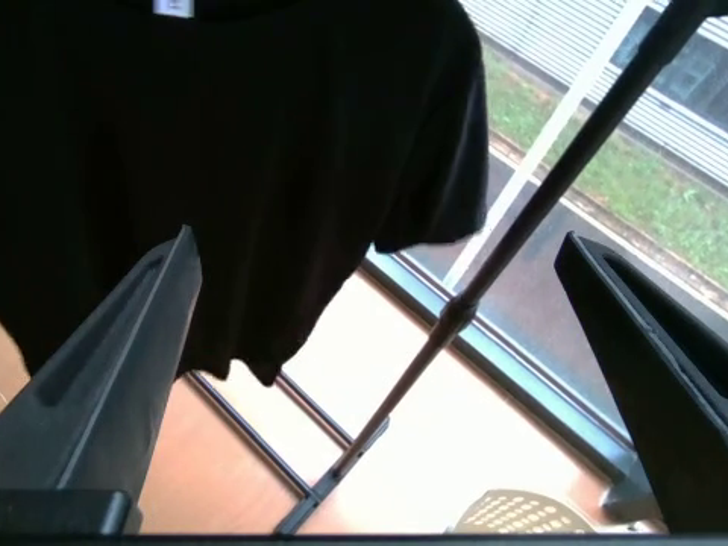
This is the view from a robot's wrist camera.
**Checking: how far is the surface at column 226, row 446 from my camera right now?**
Maybe 1.21 m.

**Quick one: depth of the surface at column 373, row 320?**
The camera is 1.50 m from the surface at column 373, row 320.

**is the camera less than 0.9 m away from the surface at column 577, row 458
Reply YES or NO.**
NO

**How far away from the viewer does the surface at column 207, row 392 sit?**
1.27 m.

**Estimate the camera's range to the surface at column 389, row 490.**
1.24 m from the camera.

